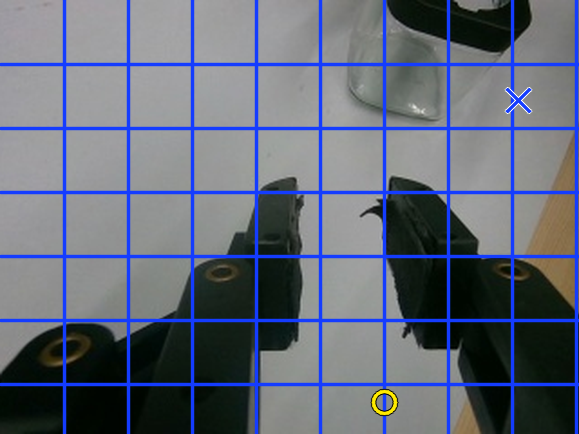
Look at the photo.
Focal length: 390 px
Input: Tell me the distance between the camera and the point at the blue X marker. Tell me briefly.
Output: Somewhere near 29.3cm.
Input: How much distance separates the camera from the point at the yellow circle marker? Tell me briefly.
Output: It's 19.0cm away.
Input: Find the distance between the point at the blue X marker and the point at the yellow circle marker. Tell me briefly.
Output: Close to 24.7cm.
